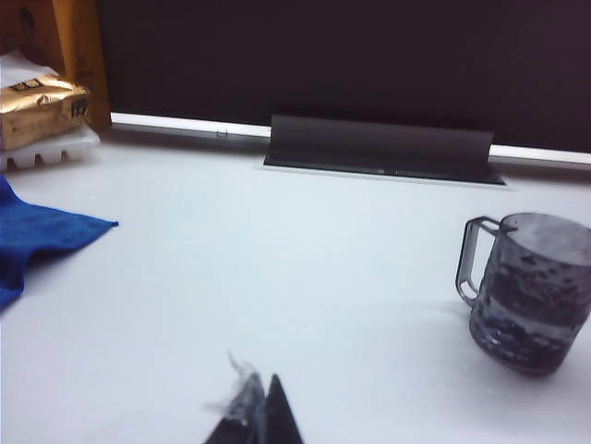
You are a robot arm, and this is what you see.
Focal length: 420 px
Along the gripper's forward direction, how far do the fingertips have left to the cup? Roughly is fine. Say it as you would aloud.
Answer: sixteen centimetres
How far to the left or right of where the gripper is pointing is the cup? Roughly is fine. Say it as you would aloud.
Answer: right sixteen centimetres
